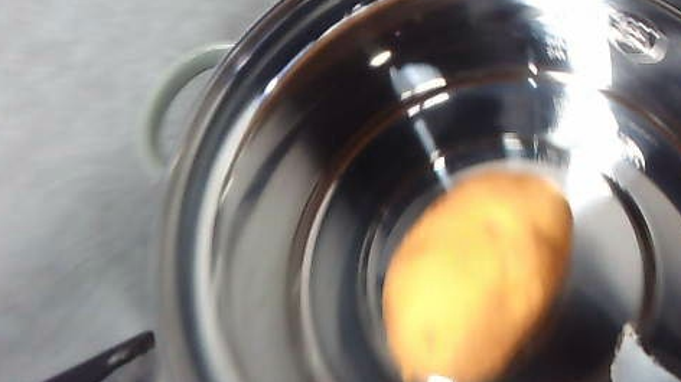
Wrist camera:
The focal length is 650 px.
the potato lateral offset from jaws:
Right by 3.2 cm
end effector to the potato axial:
9.6 cm
